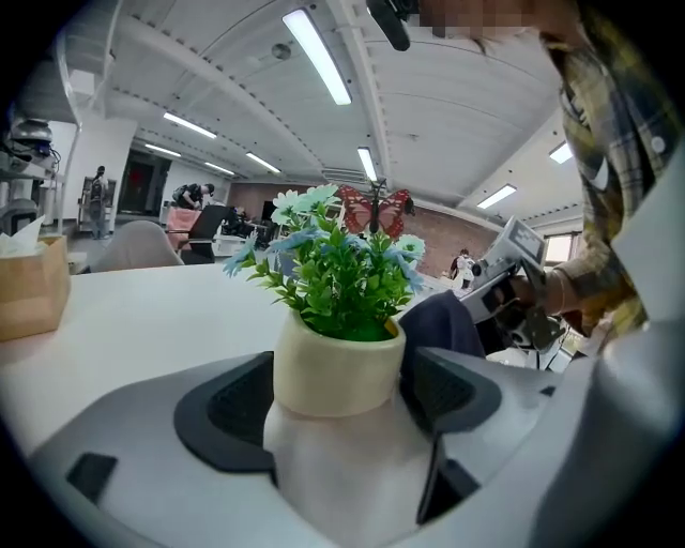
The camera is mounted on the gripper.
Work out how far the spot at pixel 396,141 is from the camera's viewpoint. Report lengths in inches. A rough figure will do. The camera is 92 inches from the spot at pixel 396,141.
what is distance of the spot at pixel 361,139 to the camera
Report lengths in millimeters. Maybe 2546 millimeters.
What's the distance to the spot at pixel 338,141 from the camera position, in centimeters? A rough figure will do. That's 278 centimeters.
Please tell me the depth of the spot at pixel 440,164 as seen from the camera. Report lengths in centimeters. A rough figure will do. Looks like 251 centimeters.
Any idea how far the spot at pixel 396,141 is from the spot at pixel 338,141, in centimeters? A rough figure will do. approx 120 centimeters
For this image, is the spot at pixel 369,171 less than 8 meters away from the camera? yes
